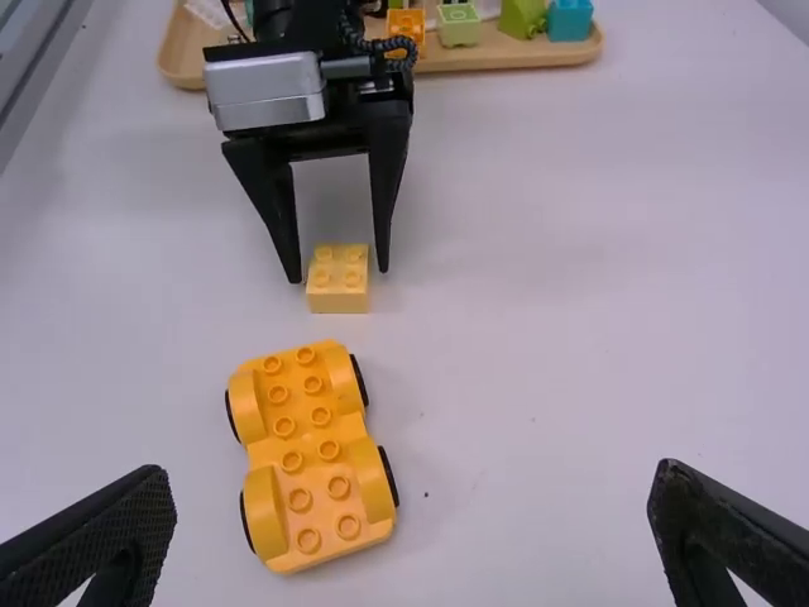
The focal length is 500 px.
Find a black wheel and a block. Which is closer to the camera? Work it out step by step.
Black wheel: at (386, 464), depth ≈ 20.9 cm
Block: at (338, 268), depth ≈ 26.7 cm
Compare the depths: 20.9 < 26.7
Closer: black wheel
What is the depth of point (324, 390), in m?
0.224
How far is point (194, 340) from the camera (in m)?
0.264
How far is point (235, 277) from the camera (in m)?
0.288
